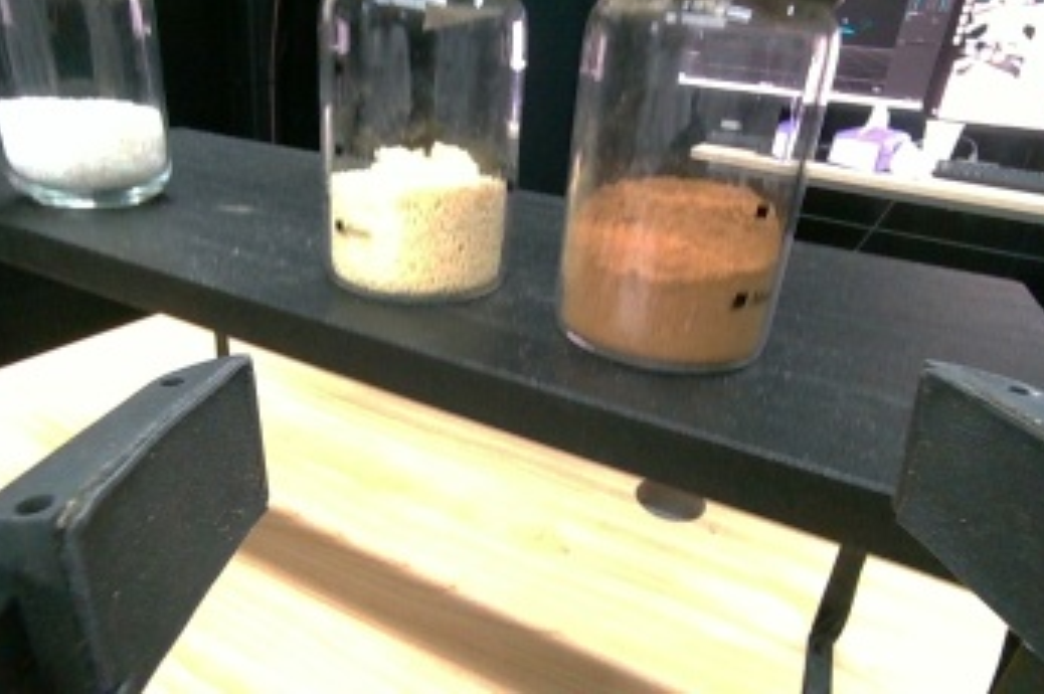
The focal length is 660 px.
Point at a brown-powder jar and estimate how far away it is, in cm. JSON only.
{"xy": [671, 245], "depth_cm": 15.0}
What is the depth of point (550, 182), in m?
1.940
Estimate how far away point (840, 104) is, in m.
1.582
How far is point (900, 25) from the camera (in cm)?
148.1
